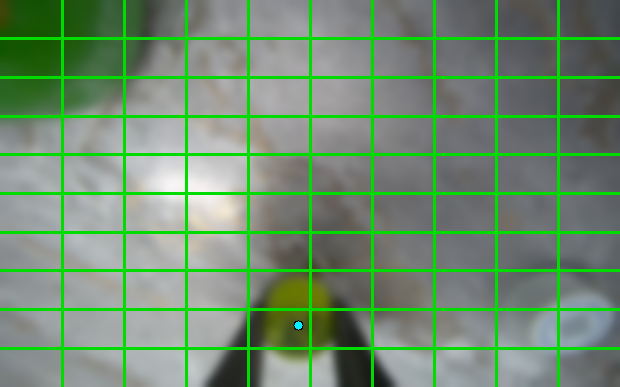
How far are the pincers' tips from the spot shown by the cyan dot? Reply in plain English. The fingertips are 0.015 meters from the spot shown by the cyan dot.
